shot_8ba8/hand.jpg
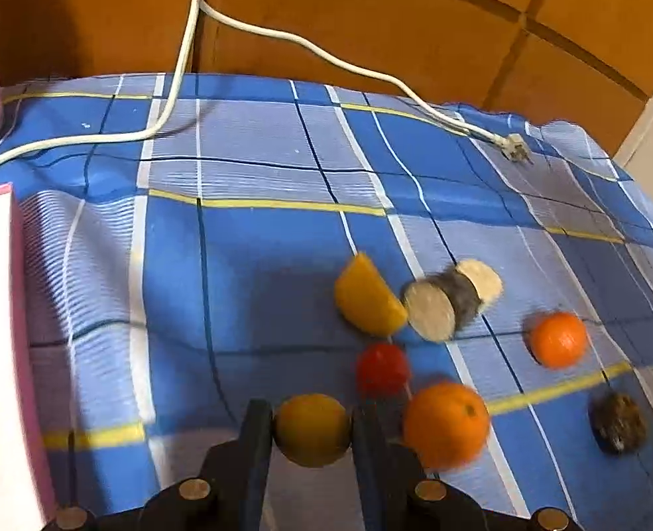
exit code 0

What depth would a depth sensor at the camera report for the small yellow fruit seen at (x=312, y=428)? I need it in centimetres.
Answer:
10.4 cm.
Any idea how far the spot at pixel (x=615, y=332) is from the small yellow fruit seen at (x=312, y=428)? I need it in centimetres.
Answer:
30.9 cm.
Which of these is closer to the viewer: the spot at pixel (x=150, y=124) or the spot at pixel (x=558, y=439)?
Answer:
The spot at pixel (x=558, y=439).
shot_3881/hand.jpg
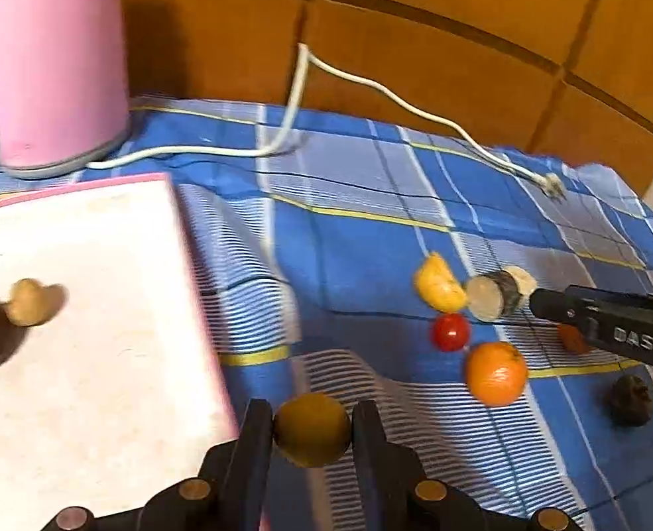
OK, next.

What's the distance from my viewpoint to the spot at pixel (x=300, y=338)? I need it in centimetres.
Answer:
20.7 cm.
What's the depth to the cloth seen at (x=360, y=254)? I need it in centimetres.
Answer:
30.1 cm.
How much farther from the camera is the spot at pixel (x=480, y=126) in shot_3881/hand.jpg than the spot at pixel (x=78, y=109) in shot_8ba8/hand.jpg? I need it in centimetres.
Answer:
26.4 cm.
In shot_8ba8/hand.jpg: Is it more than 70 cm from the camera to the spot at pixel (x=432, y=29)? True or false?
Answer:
False.
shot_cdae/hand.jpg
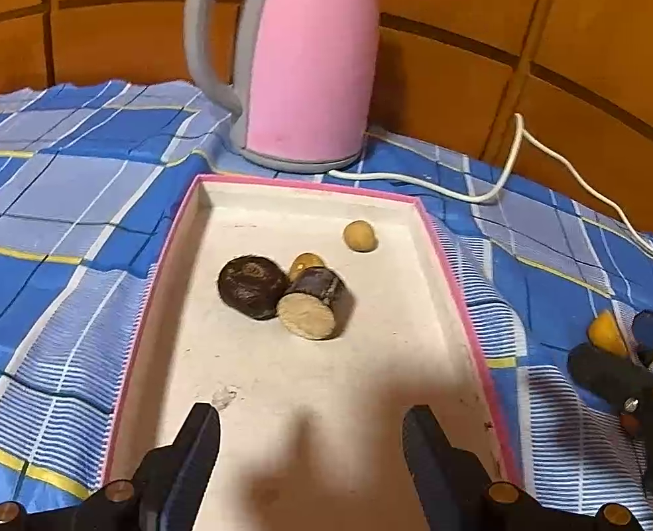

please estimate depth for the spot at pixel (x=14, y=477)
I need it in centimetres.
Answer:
13.7 cm.
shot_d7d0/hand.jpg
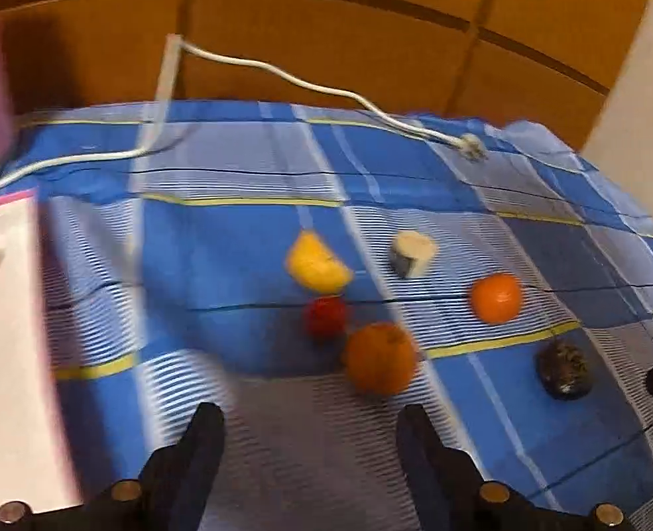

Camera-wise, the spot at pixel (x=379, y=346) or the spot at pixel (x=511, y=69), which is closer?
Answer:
The spot at pixel (x=379, y=346).
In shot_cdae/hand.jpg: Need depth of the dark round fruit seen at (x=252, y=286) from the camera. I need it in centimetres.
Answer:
23.1 cm.
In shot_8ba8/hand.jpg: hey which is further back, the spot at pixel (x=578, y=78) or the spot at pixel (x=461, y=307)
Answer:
The spot at pixel (x=578, y=78).
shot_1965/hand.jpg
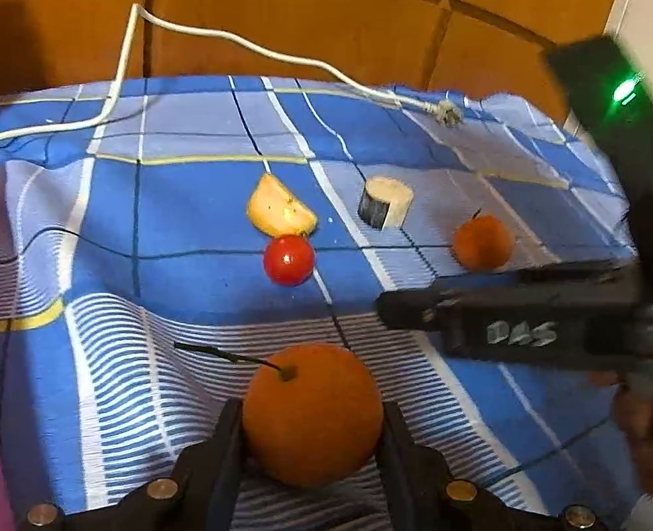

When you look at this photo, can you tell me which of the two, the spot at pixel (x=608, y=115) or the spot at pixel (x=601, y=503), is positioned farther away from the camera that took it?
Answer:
The spot at pixel (x=601, y=503).
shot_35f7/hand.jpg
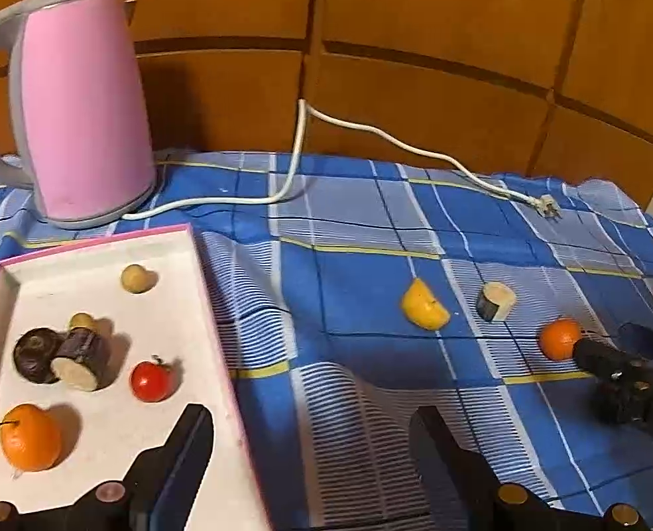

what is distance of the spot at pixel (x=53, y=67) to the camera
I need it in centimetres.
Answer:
26.5 cm.
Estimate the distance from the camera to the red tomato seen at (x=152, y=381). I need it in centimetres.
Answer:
22.0 cm.
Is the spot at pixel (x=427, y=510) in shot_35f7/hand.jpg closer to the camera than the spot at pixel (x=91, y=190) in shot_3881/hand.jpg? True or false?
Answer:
True.
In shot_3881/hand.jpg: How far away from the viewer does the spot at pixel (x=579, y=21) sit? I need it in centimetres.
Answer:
42.8 cm.
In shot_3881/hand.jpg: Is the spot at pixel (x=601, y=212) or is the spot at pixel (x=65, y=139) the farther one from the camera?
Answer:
The spot at pixel (x=601, y=212).
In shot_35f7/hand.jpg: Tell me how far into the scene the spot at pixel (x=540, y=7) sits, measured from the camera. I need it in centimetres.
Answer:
44.1 cm.
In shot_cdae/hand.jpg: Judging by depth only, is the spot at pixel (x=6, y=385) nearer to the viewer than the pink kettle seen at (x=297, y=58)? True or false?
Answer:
True.
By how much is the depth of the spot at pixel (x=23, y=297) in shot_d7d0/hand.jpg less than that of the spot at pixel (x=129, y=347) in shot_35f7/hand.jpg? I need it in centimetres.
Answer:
6.4 cm.
